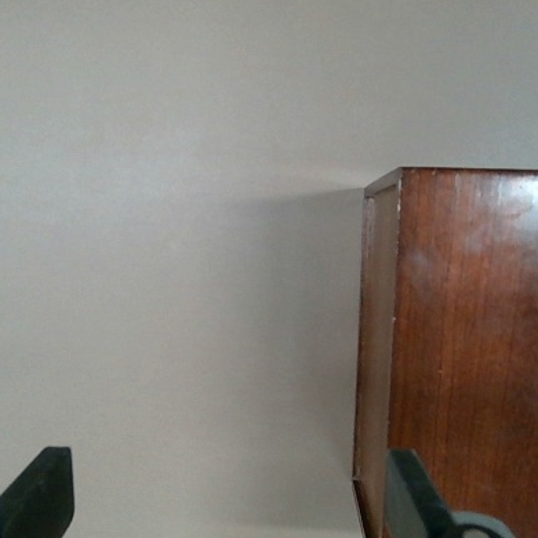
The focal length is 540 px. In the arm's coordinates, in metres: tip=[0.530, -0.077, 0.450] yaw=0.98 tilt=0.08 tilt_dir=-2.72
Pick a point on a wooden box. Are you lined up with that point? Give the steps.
Wooden box: at (529, 324)
Going straight down, the gripper lands at: (280, 310)
Error right in the image: about 0.191 m
Error up in the image: about 0.011 m (measured parallel to the ground, though from here the point appears below the landing spot)
Image right, in the arm's axes = (cos(yaw), sin(yaw)) = (cos(0.98), sin(0.98)) = (0.557, 0.830)
Image up, in the arm's axes = (-sin(yaw), cos(yaw)) = (-0.830, 0.557)
Move = error right * image right + error up * image up = 0.191 * (0.557, 0.830) + 0.011 * (-0.830, 0.557) = (0.097, 0.165) m
Goal = tip + move = (0.530, -0.077) + (0.097, 0.165) = (0.627, 0.088) m
Distance to move = sqrt(0.097^2 + 0.165^2) = 0.191 m
Lined up (within 0.02 m)? 0.191 >= 0.02, so no
